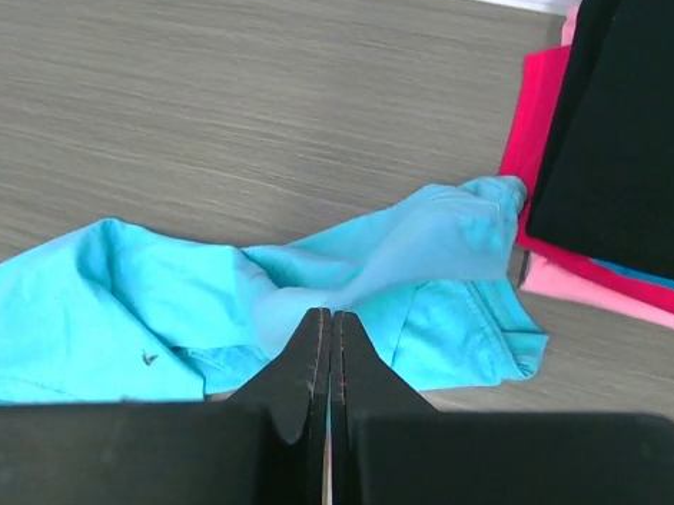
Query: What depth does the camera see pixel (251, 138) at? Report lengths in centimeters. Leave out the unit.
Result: 47.7
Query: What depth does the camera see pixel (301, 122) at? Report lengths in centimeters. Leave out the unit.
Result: 47.3
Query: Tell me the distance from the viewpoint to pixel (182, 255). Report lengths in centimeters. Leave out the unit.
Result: 44.3
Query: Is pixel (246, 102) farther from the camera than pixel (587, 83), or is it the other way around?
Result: pixel (246, 102)
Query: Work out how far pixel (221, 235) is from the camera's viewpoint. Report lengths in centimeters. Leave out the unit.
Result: 46.4
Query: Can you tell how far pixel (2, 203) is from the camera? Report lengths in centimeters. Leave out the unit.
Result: 50.2
